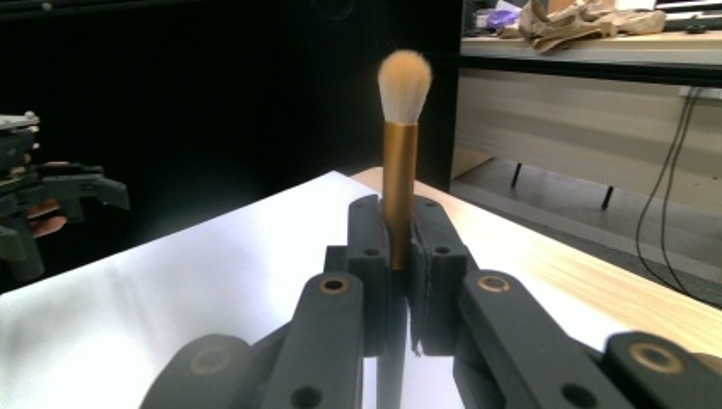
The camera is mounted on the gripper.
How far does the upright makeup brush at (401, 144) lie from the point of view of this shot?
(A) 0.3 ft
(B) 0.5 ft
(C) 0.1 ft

A

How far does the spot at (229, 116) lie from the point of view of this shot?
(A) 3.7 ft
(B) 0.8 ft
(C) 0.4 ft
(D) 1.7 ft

A

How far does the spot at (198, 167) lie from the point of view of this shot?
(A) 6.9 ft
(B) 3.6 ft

B

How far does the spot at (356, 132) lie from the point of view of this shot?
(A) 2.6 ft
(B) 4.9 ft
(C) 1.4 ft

B

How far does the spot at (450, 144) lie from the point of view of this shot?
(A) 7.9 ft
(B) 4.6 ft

B

